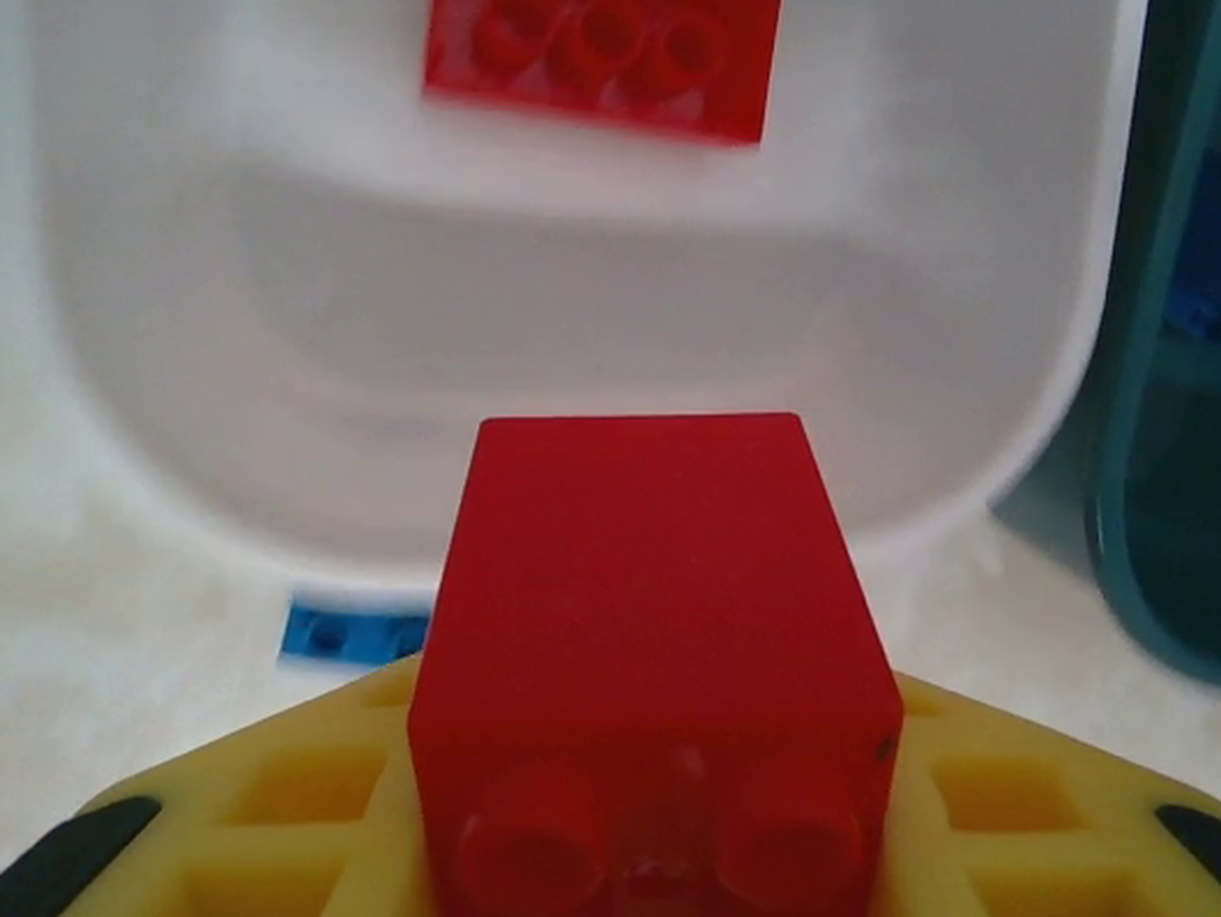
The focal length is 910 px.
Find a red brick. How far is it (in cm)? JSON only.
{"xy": [643, 623], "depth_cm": 6.6}
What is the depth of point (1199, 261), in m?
0.217
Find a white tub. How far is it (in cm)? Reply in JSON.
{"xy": [180, 279], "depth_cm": 17.2}
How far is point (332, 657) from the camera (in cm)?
17.3
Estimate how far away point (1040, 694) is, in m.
0.250
